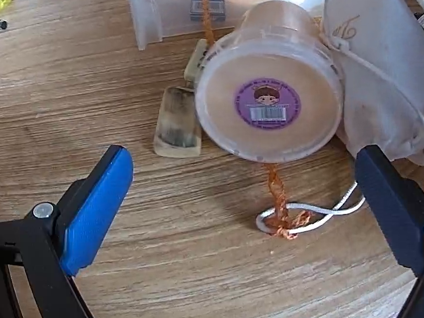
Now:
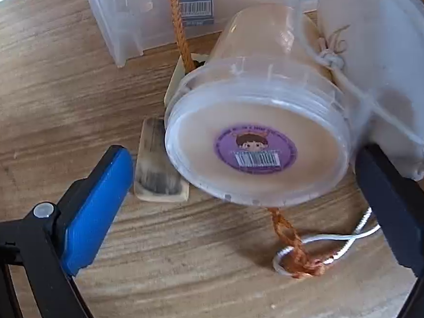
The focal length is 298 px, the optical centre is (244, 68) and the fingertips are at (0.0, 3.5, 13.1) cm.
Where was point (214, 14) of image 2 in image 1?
[225, 13]
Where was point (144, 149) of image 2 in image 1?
[165, 111]
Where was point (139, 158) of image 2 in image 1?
[160, 118]
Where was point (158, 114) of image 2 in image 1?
[178, 86]
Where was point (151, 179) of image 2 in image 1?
[171, 134]
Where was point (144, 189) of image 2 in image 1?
[163, 142]
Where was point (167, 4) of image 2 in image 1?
out of view
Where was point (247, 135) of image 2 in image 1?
[264, 88]
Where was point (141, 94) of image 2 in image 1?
[161, 71]
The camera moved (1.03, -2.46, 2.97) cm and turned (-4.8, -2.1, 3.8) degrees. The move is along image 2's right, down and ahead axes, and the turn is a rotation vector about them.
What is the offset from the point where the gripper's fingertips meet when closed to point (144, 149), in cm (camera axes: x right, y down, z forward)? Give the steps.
In image 1: (165, 111)
Lens distortion: large, but it has little effect on this depth
Without the rotation = (165, 111) rotated by (4.8, 2.1, -3.8) degrees = (179, 90)
Disparity in y = 90 - 149 = -59 px
Pixels from centre = 90 - 68 = 22 px
Depth = (focal length · move down - pixels from centre · move ahead) / disparity = (298 · (-2.46) - 22 · 2.97) / (-59) = (-733.08 - 65.34) / (-59) = -798.42 / (-59) = 13.5 cm
Right of the camera ≈ -4.8 cm
Down from the camera ≈ 3.9 cm
Offset = (right, down, depth) - fingertips = (-4.8, 3.9, 13.5) - (0.0, 3.5, 13.1) = (-4.8, 0.4, 0.4) cm
Would the fingertips close on that exact spot? maybe
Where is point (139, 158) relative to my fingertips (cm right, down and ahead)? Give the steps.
In image 1: (160, 118)
Lens distortion: large, but it has little effect on this depth
Without the rotation = (160, 118) rotated by (4.8, 2.1, -3.8) degrees = (175, 97)
Disparity in y = 97 - 158 = -61 px
Pixels from centre = 97 - 68 = 29 px
Depth = (focal length · move down - pixels from centre · move ahead) / disparity = (298 · (-2.46) - 29 · 2.97) / (-61) = (-733.08 - 86.13) / (-61) = -819.21 / (-61) = 13.4 cm
Right of the camera ≈ -5.1 cm
Down from the camera ≈ 4.4 cm
Offset = (right, down, depth) - fingertips = (-5.1, 4.4, 13.4) - (0.0, 3.5, 13.1) = (-5.1, 0.9, 0.3) cm
Would the fingertips close on that exact spot? no
